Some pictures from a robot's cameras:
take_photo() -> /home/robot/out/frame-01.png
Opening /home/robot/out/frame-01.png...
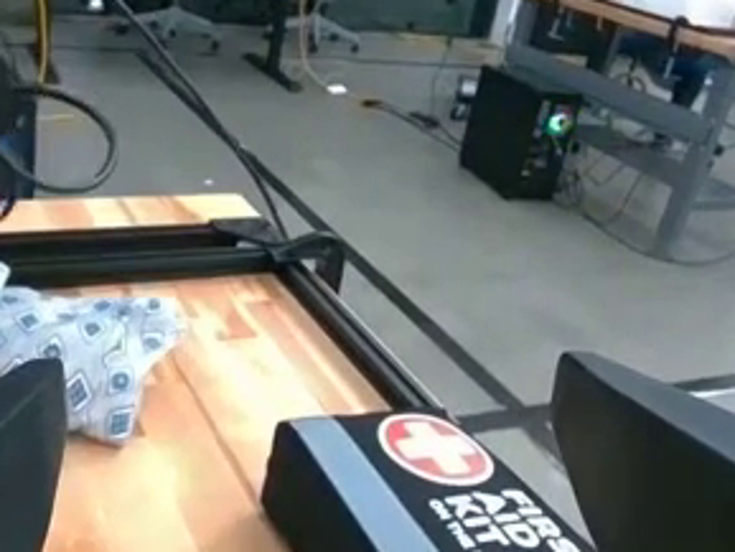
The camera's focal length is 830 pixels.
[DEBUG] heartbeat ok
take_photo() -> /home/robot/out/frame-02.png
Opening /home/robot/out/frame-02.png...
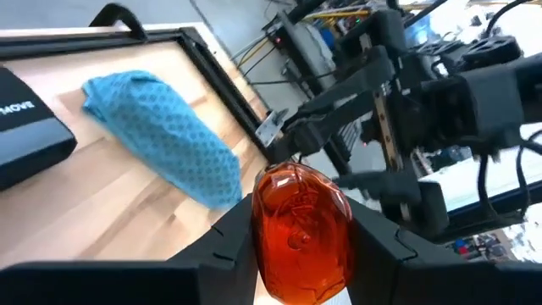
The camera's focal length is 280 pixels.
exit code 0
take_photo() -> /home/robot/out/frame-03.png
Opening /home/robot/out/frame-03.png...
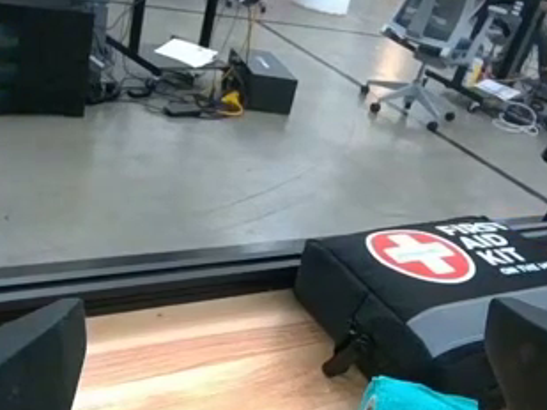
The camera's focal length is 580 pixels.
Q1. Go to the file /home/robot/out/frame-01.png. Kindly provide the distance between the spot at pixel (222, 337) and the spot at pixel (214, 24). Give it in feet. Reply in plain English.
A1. Taking depth into account, the spot at pixel (222, 337) and the spot at pixel (214, 24) are 16.9 feet apart.

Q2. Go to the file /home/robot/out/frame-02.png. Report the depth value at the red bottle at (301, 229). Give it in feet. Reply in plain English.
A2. From where the picture was taken, the red bottle at (301, 229) is about 0.3 feet away.

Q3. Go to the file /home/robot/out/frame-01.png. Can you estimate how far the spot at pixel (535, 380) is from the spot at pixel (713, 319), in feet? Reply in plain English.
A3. The spot at pixel (535, 380) lies at a distance from the spot at pixel (713, 319) of about 3.2 feet.

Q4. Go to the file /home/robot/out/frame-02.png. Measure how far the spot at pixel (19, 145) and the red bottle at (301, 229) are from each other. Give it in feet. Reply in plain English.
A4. Measured point to point, the spot at pixel (19, 145) and the red bottle at (301, 229) are 0.9 feet apart.

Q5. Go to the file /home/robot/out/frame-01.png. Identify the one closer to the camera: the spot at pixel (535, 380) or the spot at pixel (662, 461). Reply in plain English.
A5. Looking at the spot at pixel (535, 380) and the spot at pixel (662, 461), what sits nearer the lens is the spot at pixel (662, 461).

